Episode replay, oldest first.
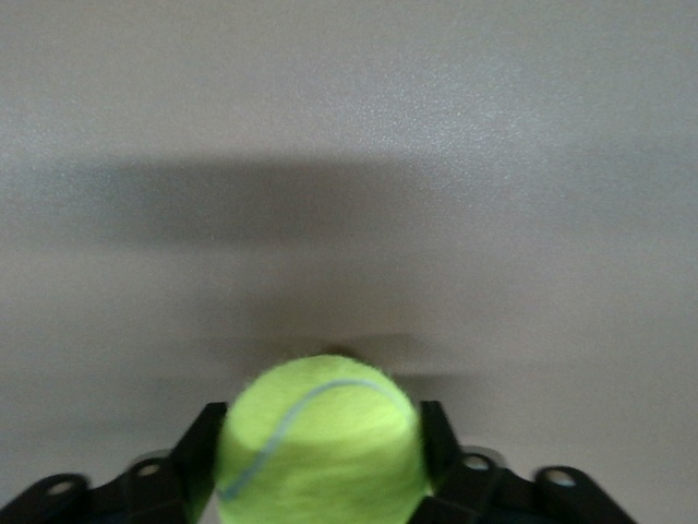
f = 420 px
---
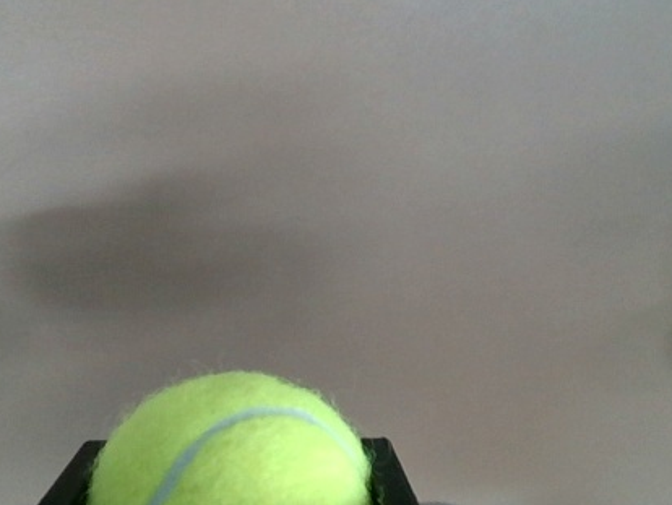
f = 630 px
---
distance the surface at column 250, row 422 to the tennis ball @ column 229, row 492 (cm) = 1.5
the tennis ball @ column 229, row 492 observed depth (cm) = 11.8
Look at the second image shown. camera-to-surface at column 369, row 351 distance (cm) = 44.9
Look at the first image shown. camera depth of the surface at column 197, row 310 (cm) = 15.3
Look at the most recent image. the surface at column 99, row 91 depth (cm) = 37.9
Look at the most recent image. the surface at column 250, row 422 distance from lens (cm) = 12.8
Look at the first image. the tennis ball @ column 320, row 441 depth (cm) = 11.9
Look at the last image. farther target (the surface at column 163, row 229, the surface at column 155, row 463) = surface at column 163, row 229
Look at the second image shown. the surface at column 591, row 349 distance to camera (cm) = 45.4
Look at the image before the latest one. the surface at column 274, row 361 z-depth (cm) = 15.8
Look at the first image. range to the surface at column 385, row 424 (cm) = 12.5
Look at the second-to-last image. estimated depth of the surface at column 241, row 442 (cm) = 12.4
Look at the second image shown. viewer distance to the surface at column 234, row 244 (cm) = 41.8
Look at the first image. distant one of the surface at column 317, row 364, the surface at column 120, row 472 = surface at column 120, row 472
